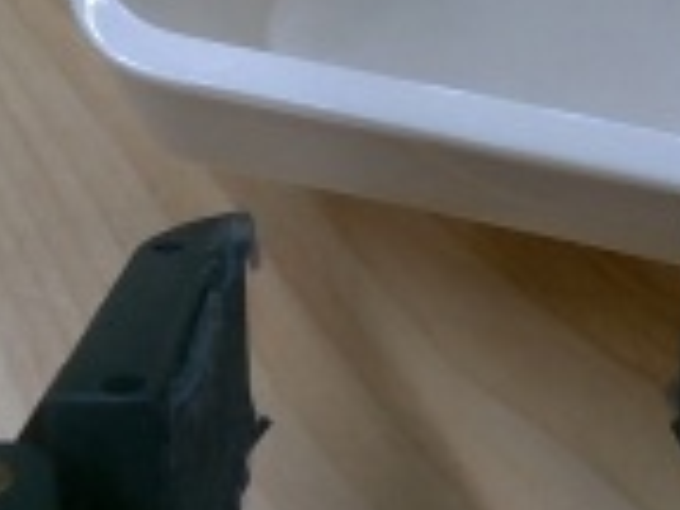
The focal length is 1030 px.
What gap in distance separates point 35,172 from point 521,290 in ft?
0.27

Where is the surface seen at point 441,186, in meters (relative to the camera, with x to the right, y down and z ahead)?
(0.011, -0.008, 0.113)

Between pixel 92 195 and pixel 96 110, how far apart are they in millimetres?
18

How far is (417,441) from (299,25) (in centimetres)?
8.4

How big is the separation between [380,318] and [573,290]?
0.03 meters

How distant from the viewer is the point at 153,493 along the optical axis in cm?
7.2

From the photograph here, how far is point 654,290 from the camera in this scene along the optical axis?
0.16m

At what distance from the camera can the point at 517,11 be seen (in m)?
0.19

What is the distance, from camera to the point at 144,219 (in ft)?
0.56

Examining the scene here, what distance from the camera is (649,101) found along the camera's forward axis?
0.18 meters

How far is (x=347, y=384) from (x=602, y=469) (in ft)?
0.13

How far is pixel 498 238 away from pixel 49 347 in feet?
0.24

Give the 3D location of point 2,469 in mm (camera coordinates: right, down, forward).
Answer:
(-22, 14, 69)

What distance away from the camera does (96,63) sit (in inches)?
7.34

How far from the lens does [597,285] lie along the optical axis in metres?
0.16

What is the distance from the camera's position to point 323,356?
6.16 inches

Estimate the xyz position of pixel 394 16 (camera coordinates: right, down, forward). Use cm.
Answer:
(1.0, -4.5, 19.1)

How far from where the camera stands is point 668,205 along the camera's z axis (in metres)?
0.10
